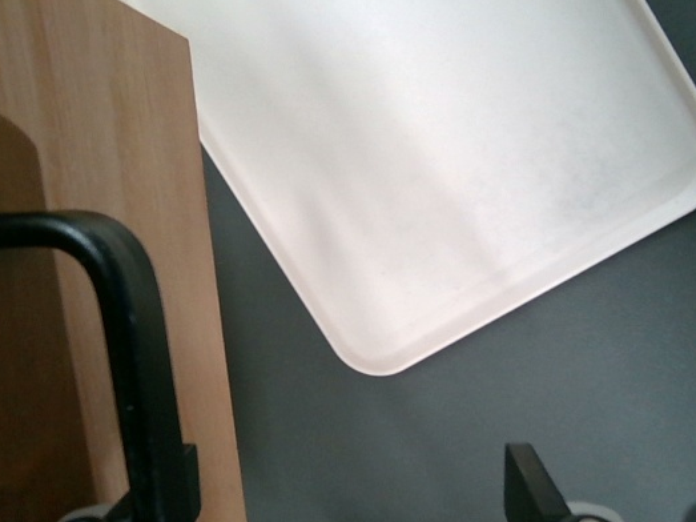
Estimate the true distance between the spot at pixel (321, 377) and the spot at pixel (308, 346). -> It comes to 2.4 cm.
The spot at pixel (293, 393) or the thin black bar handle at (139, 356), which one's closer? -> The thin black bar handle at (139, 356) is nearer.
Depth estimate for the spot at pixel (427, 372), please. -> 34.9 cm.
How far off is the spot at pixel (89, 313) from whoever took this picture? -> Depth: 14.2 cm.
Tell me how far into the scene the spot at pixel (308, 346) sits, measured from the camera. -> The depth is 36.9 cm.
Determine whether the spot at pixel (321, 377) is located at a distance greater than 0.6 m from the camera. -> No.
